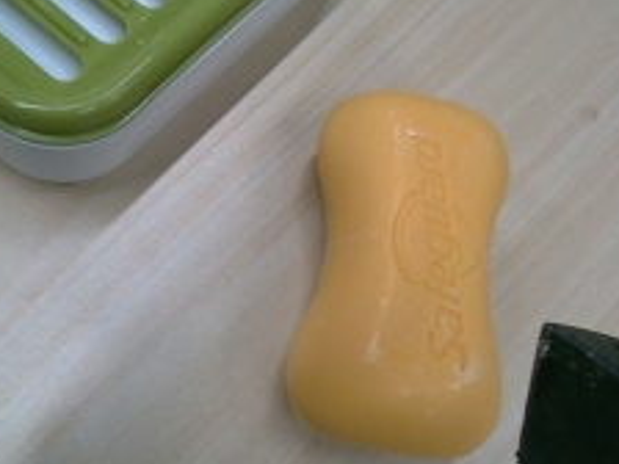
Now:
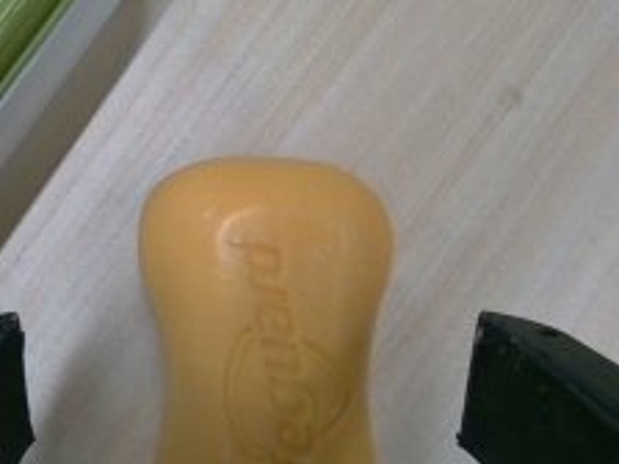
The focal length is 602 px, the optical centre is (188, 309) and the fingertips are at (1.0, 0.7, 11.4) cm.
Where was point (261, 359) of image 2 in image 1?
[422, 215]
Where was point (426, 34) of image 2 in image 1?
[529, 58]
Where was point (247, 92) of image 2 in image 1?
[394, 70]
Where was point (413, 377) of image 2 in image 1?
[504, 295]
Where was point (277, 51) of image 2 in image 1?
[418, 47]
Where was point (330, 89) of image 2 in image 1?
[455, 81]
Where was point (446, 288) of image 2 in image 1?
[532, 238]
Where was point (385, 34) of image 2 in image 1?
[499, 52]
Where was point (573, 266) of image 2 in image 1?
out of view
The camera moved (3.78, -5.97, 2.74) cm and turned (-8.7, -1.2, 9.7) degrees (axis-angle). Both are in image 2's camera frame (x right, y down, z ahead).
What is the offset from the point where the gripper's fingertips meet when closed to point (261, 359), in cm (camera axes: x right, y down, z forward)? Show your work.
Same point in image 1: (422, 215)
Lens distortion: small
Corrected for the turn = (422, 215) rotated by (8.7, 1.2, -9.7) degrees = (419, 76)
Shift in y = 76 - 359 = -283 px
Pixels from centre = 76 - 309 = -233 px
Depth = (focal length · move down - pixels from centre · move ahead) / shift = (602 · (-5.97) - (-233) · 2.74) / (-283) = (-3593.94 - (-638.42)) / (-283) = -2955.52 / (-283) = 10.4 cm
Right of the camera = (x - centre x) · depth / focal length = (261 - 188) · 10.4 / 602 = 1.3 cm
Down from the camera = (y - centre y) · depth / focal length = (359 - 309) · 10.4 / 602 = 0.9 cm
Offset = (right, down, depth) - fingertips = (1.3, 0.9, 10.4) - (1.0, 0.7, 11.4) = (0.3, 0.2, -1.0) cm
Would the fingertips close on that exact spot? yes
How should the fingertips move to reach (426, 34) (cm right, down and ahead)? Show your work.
Same point in image 1: (529, 58)
Lens distortion: small
Corrected for the turn = (529, 58) rotated by (8.7, 1.2, -9.7) degrees = (517, -124)
Shift in y = -124 - 34 = -158 px
Pixels from centre = -124 - 309 = -433 px
Depth = (focal length · move down - pixels from centre · move ahead) / shift = (602 · (-5.97) - (-433) · 2.74) / (-158) = (-3593.94 - (-1186.42)) / (-158) = -2407.52 / (-158) = 15.2 cm
Right of the camera = (x - centre x) · depth / focal length = (426 - 188) · 15.2 / 602 = 6.0 cm
Down from the camera = (y - centre y) · depth / focal length = (34 - 309) · 15.2 / 602 = -6.9 cm
Offset = (right, down, depth) - fingertips = (6.0, -6.9, 15.2) - (1.0, 0.7, 11.4) = (5.0, -7.6, 3.8) cm
Would the fingertips close on that exact spot? no
